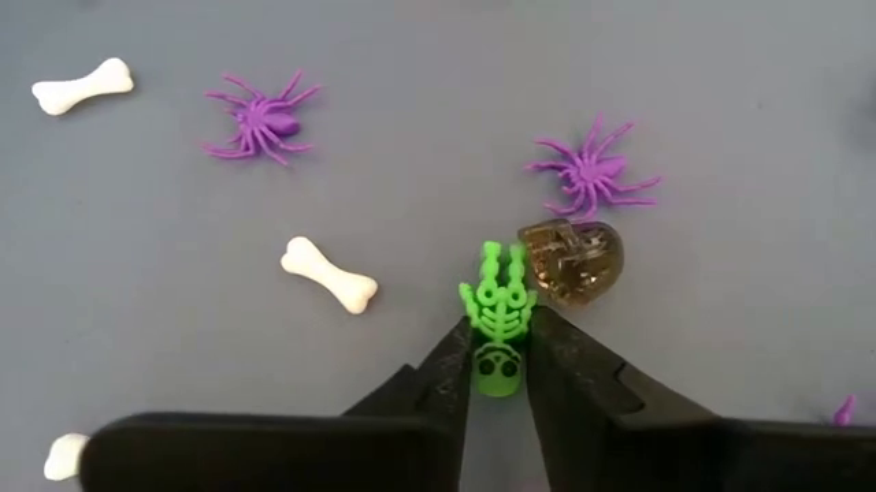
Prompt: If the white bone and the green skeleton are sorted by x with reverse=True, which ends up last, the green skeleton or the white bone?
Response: The white bone.

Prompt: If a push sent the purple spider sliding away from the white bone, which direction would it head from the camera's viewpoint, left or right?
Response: Right.

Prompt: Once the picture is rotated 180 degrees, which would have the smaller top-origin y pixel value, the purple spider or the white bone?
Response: The white bone.

